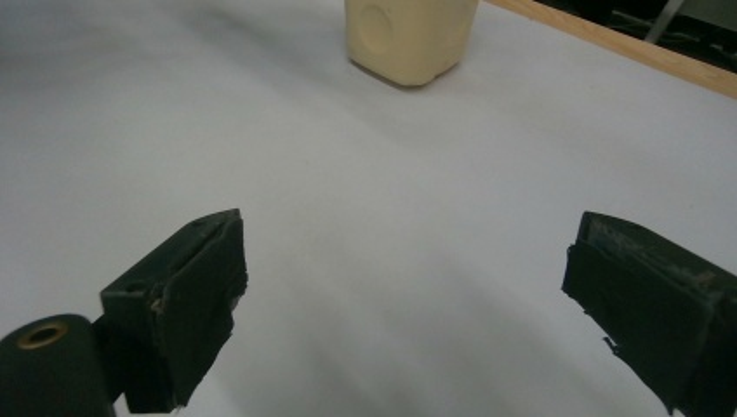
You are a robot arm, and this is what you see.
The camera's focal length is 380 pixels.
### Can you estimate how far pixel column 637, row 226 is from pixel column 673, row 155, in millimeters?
About 247 mm.

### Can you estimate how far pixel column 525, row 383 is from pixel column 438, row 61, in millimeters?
About 226 mm.

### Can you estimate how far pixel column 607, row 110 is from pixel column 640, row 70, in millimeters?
About 83 mm.

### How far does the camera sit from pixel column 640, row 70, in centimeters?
It's 33.3 cm away.

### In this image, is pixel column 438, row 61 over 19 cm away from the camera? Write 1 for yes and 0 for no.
1

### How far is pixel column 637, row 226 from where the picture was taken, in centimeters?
Around 7.7 cm.

